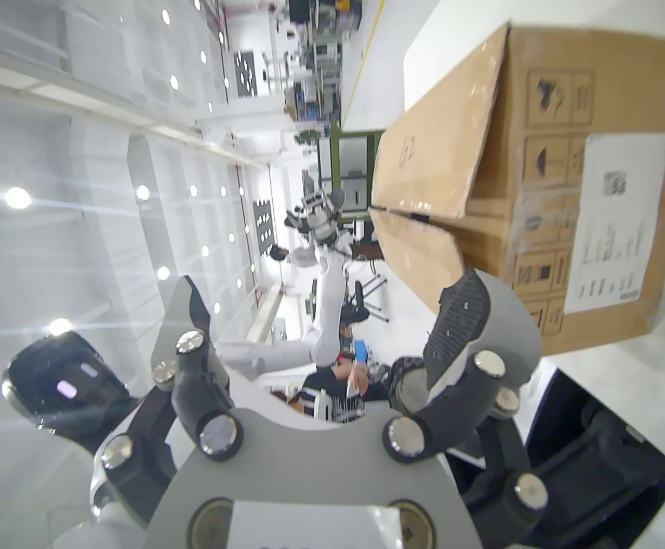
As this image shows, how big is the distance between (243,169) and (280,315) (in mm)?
4000

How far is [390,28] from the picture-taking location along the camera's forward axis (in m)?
2.496

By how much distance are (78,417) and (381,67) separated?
380.4 centimetres

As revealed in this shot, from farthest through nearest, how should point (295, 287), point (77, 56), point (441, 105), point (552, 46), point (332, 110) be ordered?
point (295, 287) → point (332, 110) → point (77, 56) → point (441, 105) → point (552, 46)

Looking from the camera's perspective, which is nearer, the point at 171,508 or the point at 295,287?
the point at 171,508

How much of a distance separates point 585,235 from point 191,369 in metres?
0.251

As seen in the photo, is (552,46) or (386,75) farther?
(386,75)

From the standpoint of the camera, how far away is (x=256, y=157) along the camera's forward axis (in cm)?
631.6

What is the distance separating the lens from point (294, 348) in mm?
689

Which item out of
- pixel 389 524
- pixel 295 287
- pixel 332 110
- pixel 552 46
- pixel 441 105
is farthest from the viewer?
pixel 295 287

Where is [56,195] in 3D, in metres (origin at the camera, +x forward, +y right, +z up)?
(2.530, -2.892, 0.760)

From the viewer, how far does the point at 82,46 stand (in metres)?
2.495

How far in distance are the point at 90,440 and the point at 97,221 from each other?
154.05 inches

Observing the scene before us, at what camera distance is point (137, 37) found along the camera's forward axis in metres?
3.283

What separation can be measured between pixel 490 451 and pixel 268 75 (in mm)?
7191

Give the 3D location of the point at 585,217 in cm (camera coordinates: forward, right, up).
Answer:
(15.9, 18.6, 3.4)

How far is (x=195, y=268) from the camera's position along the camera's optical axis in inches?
195.30

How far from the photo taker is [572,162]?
0.492 ft

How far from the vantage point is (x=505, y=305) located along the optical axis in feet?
0.246

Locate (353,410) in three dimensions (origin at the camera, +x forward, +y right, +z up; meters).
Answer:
(1.179, 0.149, -0.700)

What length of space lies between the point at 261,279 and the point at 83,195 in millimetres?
4320

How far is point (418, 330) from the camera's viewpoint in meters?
2.684

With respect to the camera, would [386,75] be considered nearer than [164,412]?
No
